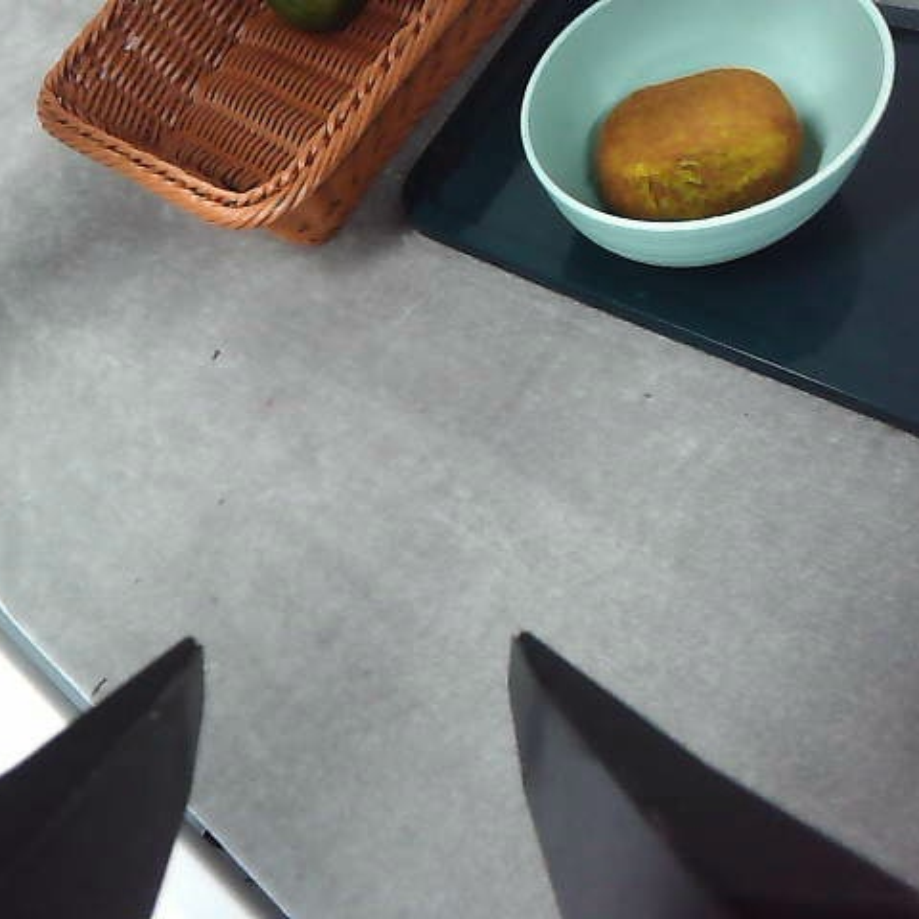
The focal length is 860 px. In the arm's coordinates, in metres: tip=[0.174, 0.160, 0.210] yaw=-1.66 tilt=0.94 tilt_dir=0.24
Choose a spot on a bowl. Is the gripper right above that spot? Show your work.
Bowl: pixel (567, 87)
Spot straight below the gripper: (589, 814)
Offset right in the picture ≈ 0.033 m, ignoring height (the point only appears left of the landing spot because of the viewpoint)
Offset up in the picture ≈ 0.253 m
Picture right, in the arm's axes = (cos(yaw), sin(yaw)) = (cos(-1.66), sin(-1.66)) = (-0.089, -0.996)
Picture up, in the arm's axes = (-sin(yaw), cos(yaw)) = (0.996, -0.089)
Move = offset right × picture right + offset up × picture up = 0.033 × (-0.089, -0.996) + 0.253 × (0.996, -0.089) = (0.249, -0.055) m
New position = tip + move = (0.174, 0.160) + (0.249, -0.055) = (0.423, 0.105) m
Length of the move = √(0.249² + (-0.055)²) = 0.255 m
Lined up (within 0.02 m)? 0.255 ≥ 0.02, so no
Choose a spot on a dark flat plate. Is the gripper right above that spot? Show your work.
Dark flat plate: pixel (854, 309)
Spot straight below the gripper: (589, 814)
Offset right in the picture ≈ 0.112 m
Offset up in the picture ≈ 0.160 m
Picture right, in the arm's axes = (cos(yaw), sin(yaw)) = (cos(-1.66), sin(-1.66)) = (-0.089, -0.996)
Picture up, in the arm's axes = (-sin(yaw), cos(yaw)) = (0.996, -0.089)
Move = offset right × picture right + offset up × picture up = 0.112 × (-0.089, -0.996) + 0.160 × (0.996, -0.089) = (0.149, -0.126) m
New position = tip + move = (0.174, 0.160) + (0.149, -0.126) = (0.323, 0.034) m
Length of the move = √(0.149² + (-0.126)²) = 0.195 m
Lined up (within 0.02 m)? 0.195 ≥ 0.02, so no
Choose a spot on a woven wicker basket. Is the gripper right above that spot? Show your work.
Woven wicker basket: pixel (244, 115)
Spot straight below the gripper: (589, 814)
Offset right in the picture ≈ -0.132 m
Offset up in the picture ≈ 0.342 m
Picture right, in the arm's axes = (cos(yaw), sin(yaw)) = (cos(-1.66), sin(-1.66)) = (-0.089, -0.996)
Picture up, in the arm's axes = (-sin(yaw), cos(yaw)) = (0.996, -0.089)
Move = offset right × picture right + offset up × picture up = -0.132 × (-0.089, -0.996) + 0.342 × (0.996, -0.089) = (0.352, 0.101) m
New position = tip + move = (0.174, 0.160) + (0.352, 0.101) = (0.526, 0.261) m
Length of the move = √(0.352² + 0.101²) = 0.366 m
Lined up (within 0.02 m)? 0.366 ≥ 0.02, so no
